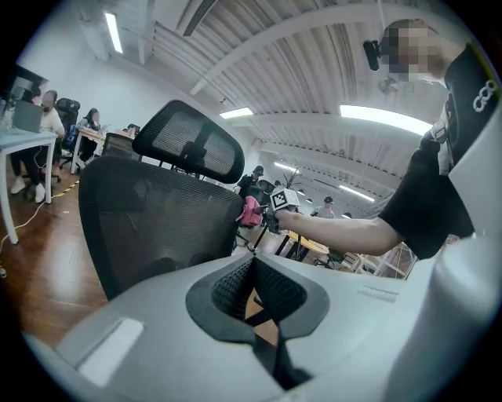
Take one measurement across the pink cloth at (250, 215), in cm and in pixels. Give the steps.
Physical size ≈ 11.3 cm
Opposite edges: (246, 225), (256, 202)
Size in the image = √((256 − 246)² + (225 − 202)²) = 25 px
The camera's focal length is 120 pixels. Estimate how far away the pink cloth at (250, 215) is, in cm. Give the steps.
Depth = focal length × physical size / size in the image = 120 × 11.3 / 25 = 54.2 cm
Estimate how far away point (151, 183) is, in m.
0.241
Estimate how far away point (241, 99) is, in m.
2.562
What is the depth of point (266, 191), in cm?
186.1
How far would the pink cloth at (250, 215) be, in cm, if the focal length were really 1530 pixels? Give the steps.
Depth = focal length × physical size / size in the image = 1530 × 11.3 / 25 = 691.6 cm
